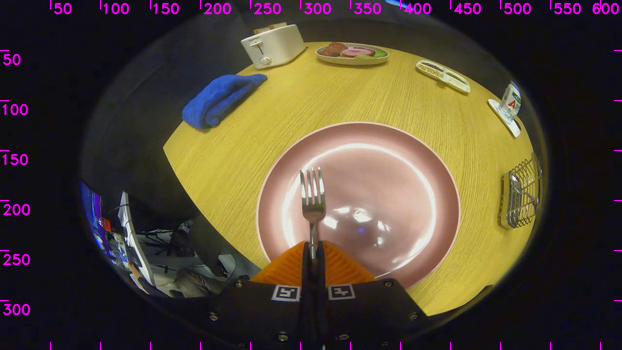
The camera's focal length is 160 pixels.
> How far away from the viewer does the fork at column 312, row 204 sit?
Approx. 6 in.
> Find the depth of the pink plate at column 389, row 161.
Approx. 6 in.
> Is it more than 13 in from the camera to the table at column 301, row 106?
No.
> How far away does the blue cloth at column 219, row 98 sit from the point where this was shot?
Approx. 9 in.
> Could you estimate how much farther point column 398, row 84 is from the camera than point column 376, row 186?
Approx. 3 in.
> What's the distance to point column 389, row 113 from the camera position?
Approx. 8 in.
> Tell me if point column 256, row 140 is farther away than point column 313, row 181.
Yes.
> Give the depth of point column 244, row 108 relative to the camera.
Approx. 10 in.
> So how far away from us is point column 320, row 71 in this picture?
Approx. 11 in.
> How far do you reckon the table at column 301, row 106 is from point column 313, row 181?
Approx. 6 in.
